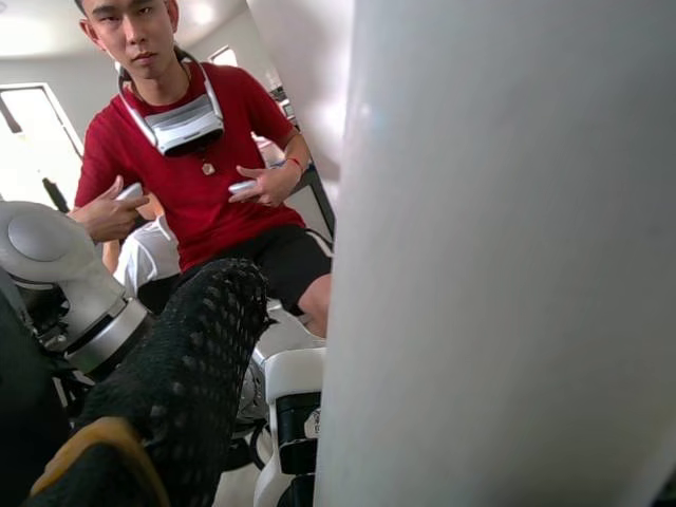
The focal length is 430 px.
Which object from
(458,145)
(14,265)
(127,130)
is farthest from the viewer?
(127,130)

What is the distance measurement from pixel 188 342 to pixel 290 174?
873 millimetres

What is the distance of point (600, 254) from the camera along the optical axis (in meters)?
0.052

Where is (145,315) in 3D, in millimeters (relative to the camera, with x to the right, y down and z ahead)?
(-150, 54, 327)

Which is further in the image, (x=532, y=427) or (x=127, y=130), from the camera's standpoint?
(x=127, y=130)

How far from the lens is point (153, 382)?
0.063 meters

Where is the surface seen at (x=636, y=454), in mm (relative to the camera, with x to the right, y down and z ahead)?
(46, 33, 66)

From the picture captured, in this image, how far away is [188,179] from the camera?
950 mm

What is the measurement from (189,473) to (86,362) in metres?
0.288

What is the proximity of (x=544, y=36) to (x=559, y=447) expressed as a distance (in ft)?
0.183

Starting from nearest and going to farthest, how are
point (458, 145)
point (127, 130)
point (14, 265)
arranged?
1. point (458, 145)
2. point (14, 265)
3. point (127, 130)

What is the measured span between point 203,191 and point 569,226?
96.6 centimetres

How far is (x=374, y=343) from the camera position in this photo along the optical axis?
6.2cm

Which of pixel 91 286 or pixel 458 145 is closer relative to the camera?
pixel 458 145

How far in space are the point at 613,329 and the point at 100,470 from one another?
6.8cm

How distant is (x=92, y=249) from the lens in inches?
12.08

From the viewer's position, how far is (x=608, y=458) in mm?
65

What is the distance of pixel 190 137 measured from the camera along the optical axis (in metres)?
0.944

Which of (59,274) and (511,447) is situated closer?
(511,447)

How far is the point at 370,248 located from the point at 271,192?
0.866 metres

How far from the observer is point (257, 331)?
89 millimetres

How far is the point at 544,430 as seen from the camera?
0.199 feet

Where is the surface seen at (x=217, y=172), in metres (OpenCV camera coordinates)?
(-0.275, -0.162, 0.953)
